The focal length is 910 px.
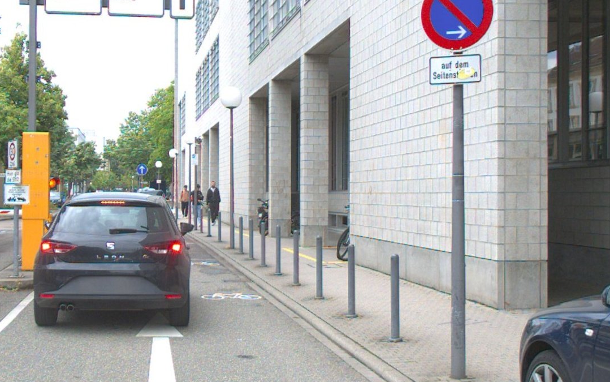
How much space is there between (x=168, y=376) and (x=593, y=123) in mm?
10486

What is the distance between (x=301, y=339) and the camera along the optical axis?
31.0ft

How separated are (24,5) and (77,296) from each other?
8.59 m

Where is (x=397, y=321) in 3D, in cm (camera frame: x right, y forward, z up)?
(104, 1053, -141)

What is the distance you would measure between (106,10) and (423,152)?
6.28 metres

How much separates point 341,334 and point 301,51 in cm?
1512

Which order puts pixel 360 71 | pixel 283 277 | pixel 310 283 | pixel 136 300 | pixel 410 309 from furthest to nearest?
pixel 360 71 > pixel 283 277 > pixel 310 283 > pixel 410 309 > pixel 136 300

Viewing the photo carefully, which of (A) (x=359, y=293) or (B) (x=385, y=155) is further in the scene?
(B) (x=385, y=155)

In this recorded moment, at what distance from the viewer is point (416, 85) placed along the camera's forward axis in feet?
47.8

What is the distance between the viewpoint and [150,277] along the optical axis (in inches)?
369

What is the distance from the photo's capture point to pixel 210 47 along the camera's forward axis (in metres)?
50.0

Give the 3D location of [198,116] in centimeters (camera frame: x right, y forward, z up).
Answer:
(-693, 5896, 459)

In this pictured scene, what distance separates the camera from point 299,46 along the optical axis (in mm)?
24310

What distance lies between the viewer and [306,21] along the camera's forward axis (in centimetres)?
2333

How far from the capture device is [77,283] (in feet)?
30.4

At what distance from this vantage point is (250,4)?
34.1 m

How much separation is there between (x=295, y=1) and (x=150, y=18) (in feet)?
36.5

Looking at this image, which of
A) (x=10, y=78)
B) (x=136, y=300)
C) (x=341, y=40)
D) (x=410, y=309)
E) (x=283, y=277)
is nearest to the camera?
(x=136, y=300)

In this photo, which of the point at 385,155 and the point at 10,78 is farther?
the point at 10,78

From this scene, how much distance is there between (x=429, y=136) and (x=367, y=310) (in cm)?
363

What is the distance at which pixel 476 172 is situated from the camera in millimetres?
12142

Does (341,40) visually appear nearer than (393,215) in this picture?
No

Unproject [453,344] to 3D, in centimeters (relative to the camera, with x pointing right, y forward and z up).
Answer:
(140, 887, -139)
